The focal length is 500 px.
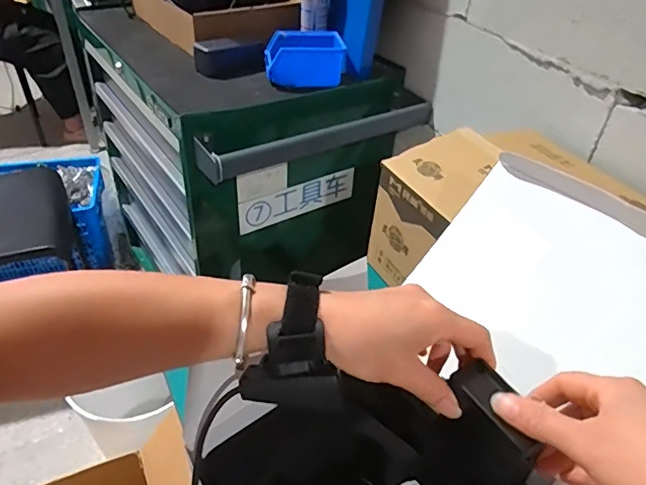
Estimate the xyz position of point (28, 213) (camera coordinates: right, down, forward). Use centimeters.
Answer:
(-85.8, -8.4, 146.5)

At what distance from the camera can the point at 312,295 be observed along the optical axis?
329 millimetres

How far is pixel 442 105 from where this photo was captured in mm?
913

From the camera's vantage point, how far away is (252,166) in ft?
2.659

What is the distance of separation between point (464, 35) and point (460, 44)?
1.6 cm

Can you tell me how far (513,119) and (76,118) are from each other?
218.8 cm

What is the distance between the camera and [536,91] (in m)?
0.741

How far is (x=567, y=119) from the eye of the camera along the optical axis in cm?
71.3

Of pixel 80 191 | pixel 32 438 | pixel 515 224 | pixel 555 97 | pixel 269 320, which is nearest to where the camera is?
pixel 269 320

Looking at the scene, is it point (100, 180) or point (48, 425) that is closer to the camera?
point (48, 425)

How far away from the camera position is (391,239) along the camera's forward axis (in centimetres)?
66.7

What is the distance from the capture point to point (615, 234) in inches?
17.77

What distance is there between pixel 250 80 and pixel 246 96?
33 mm

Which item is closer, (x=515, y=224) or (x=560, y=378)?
(x=560, y=378)

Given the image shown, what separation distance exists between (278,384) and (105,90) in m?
1.160

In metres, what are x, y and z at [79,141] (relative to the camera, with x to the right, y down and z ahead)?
(-1.172, -0.486, 2.429)

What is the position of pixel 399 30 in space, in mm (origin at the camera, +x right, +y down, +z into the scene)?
(142, -396, 945)

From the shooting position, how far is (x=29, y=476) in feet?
4.066

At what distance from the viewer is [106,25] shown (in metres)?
1.215

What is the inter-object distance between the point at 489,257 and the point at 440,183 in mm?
141

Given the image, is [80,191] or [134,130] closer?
[134,130]

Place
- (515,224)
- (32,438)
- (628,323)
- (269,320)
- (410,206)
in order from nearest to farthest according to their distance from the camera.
(269,320) < (628,323) < (515,224) < (410,206) < (32,438)

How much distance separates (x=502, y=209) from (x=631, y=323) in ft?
0.480
